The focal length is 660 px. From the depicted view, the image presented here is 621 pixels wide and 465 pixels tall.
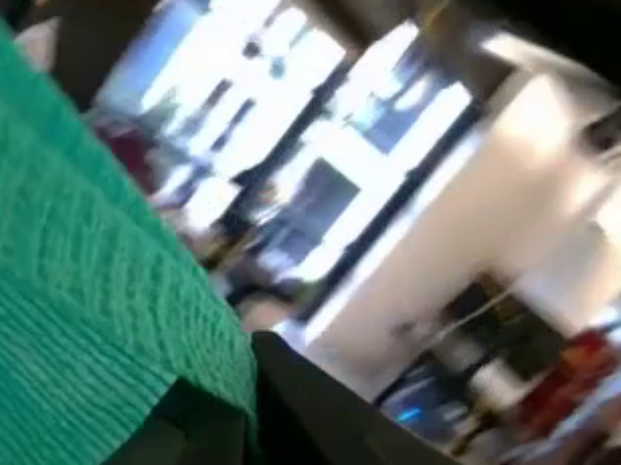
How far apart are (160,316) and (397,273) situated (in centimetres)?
454.6

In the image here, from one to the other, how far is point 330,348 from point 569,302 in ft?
4.955

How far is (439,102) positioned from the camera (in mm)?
4547

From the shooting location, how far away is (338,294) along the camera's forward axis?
15.147ft

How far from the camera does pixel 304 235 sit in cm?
453.8

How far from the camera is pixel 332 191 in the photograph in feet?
14.792

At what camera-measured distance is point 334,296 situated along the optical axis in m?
4.626

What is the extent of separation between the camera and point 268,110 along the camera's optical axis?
406.8cm

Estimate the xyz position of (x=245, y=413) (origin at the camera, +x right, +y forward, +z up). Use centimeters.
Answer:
(-0.8, 7.8, -2.2)

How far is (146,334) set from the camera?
0.094 m

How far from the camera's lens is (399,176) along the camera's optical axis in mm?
4643

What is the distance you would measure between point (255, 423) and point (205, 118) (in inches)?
155.04

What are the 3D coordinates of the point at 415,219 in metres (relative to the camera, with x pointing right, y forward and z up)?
(0.679, 4.571, 0.086)

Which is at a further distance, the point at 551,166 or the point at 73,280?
the point at 551,166

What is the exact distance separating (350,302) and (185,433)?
4574 mm

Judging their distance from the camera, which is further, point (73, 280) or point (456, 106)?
point (456, 106)

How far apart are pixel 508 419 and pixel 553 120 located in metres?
2.042

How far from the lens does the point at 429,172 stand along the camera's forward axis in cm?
460.7

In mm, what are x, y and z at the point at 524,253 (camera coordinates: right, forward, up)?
(1368, 4581, -142)

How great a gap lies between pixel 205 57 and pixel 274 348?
386.7 centimetres
